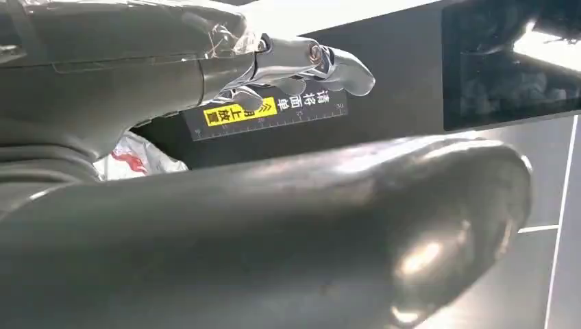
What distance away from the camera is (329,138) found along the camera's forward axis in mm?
375

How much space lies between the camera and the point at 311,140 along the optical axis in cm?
38.1

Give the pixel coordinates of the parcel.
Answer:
[137,155]

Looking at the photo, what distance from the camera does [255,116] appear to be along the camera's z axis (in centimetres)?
38.0
